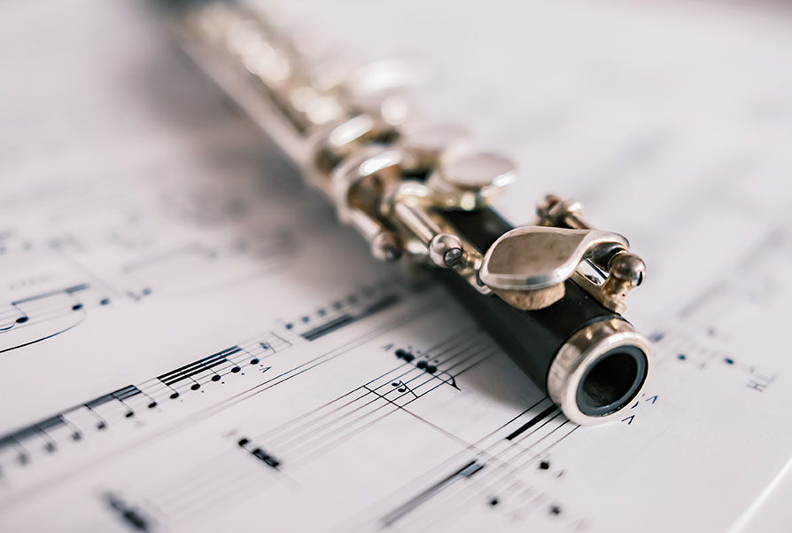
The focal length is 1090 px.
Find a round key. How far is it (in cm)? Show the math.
Location: (471, 180)
Edge pixels: (431, 190), (514, 168)
Size in the image = √((514 − 431)² + (190 − 168)²) = 86 px
Physical size ≈ 1.6 cm
Distance from the camera = focal length × physical size ÷ size in the image = 1090 × 1.6 ÷ 86 = 20.3 cm
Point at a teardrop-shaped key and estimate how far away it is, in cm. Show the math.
Location: (539, 256)
Edge pixels: (479, 272), (623, 237)
Size in the image = √((623 − 479)² + (272 − 237)²) = 148 px
Physical size ≈ 2.4 cm
Distance from the camera = focal length × physical size ÷ size in the image = 1090 × 2.4 ÷ 148 = 17.7 cm
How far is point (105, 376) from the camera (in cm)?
18.6
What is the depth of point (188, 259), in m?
0.22
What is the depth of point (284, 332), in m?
0.20
